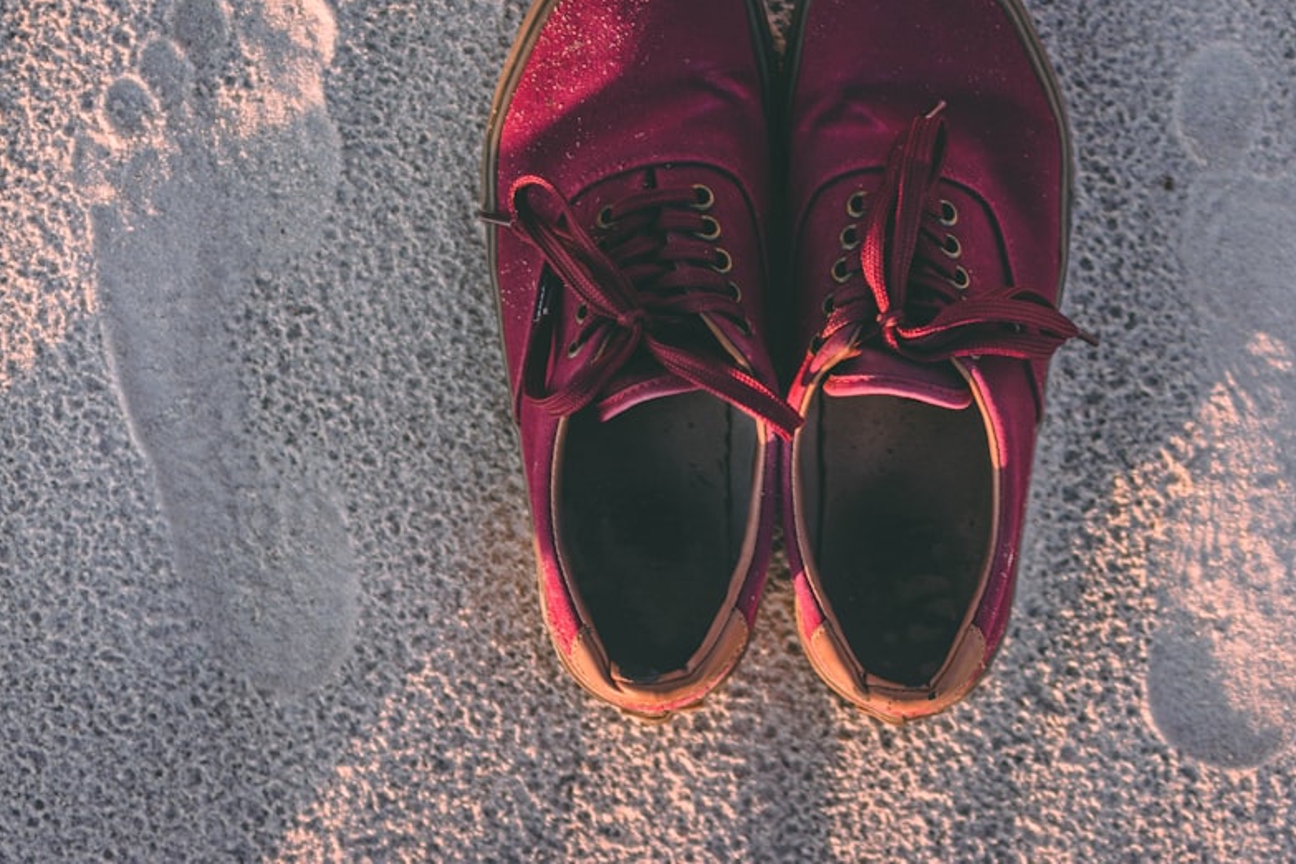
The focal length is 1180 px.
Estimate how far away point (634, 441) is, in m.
0.44
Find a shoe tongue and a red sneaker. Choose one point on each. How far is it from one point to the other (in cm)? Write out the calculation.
Shoe tongue: at (899, 379), depth ~ 39.7 cm
Red sneaker: at (643, 300), depth ~ 42.1 cm
Offset in the image plane ~ 9.2 cm
Depth offset = 42.1 - 39.7 = 2.4 cm
Total distance = sqrt(offset in the image plane**2 + depth offset**2) = sqrt(9.2**2 + 2.4**2) = 9.5 cm
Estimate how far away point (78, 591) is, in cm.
47.9
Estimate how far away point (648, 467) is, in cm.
43.8
